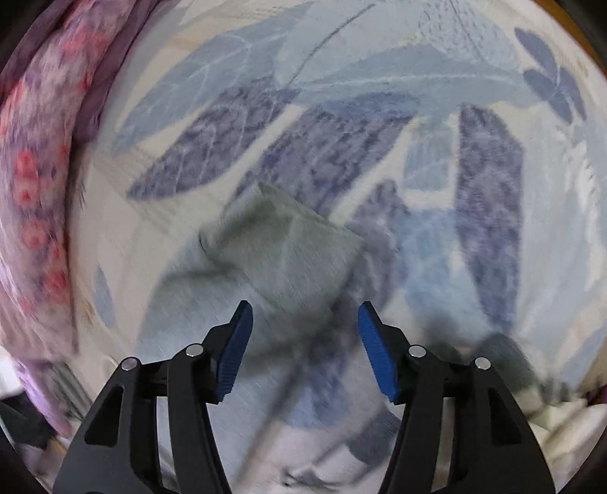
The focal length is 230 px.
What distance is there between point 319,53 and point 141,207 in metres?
0.263

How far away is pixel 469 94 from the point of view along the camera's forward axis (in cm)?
14.6

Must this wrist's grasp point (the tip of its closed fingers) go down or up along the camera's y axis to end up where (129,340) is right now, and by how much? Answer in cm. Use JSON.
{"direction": "down", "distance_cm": 8.0}

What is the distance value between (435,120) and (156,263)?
0.303 m

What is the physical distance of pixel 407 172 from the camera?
0.158 metres

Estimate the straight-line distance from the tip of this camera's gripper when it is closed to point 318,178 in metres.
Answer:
0.103

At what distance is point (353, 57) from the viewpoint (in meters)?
0.176

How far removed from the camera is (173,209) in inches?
8.55

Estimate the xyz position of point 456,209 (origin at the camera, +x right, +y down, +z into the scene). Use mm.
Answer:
(109, -28, 142)

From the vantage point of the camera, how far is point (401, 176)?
0.521 ft

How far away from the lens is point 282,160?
0.605 feet

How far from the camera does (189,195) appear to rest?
215mm

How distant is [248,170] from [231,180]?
1.8 centimetres

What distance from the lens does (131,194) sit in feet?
0.758

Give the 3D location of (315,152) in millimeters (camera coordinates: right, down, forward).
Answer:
(8, -78, 180)

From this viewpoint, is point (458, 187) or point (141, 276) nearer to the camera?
point (458, 187)

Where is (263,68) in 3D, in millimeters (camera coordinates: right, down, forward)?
(-45, -193, 196)

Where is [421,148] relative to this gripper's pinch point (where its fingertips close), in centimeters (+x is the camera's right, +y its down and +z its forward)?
(9.0, -11.5, 2.7)

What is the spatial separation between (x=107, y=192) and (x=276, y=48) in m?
0.290

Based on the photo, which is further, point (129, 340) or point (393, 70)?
point (129, 340)

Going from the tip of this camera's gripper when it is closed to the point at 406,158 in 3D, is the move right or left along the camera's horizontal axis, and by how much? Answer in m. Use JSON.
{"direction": "right", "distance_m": 0.077}

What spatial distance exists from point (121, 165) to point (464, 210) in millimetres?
384

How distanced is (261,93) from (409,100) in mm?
143

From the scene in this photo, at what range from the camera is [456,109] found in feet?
0.492

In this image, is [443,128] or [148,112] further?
[148,112]
